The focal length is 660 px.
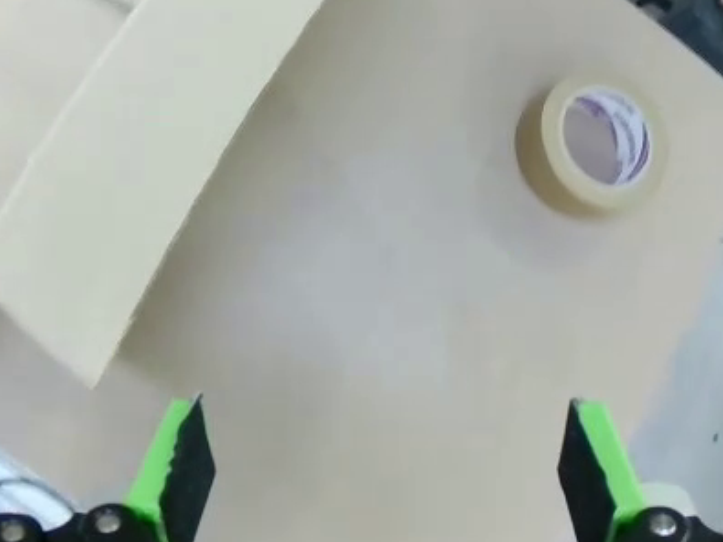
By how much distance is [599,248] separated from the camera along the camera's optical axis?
503 millimetres

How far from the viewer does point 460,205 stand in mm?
486

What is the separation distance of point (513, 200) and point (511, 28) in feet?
0.477

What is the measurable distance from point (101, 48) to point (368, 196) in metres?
0.233

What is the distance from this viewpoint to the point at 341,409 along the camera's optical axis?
462 mm

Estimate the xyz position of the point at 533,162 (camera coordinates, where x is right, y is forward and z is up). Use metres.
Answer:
(0.129, 0.474, 0.080)

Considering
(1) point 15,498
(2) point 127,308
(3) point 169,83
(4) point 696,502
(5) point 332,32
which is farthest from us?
(4) point 696,502

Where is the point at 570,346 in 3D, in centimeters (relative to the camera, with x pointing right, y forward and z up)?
(16.3, 49.3, -6.1)

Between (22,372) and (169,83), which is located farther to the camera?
(22,372)

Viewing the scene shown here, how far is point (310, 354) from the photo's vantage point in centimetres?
46.1

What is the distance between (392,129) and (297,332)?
0.166m

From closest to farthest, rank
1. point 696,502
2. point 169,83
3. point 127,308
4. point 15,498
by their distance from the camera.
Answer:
1. point 127,308
2. point 169,83
3. point 15,498
4. point 696,502

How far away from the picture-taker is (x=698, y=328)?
153.6 centimetres

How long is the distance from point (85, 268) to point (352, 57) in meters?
0.270

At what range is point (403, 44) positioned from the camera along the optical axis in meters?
0.487

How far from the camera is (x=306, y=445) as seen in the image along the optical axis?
45.6 centimetres

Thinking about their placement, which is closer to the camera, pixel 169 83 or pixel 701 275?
pixel 169 83

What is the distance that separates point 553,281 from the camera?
49.4cm

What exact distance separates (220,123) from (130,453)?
0.259 m

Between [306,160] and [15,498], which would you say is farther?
[15,498]

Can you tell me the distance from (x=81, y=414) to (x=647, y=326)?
1.459 ft

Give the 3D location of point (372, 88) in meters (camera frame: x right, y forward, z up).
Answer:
(0.009, 0.481, 0.137)

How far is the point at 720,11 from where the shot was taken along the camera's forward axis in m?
1.118
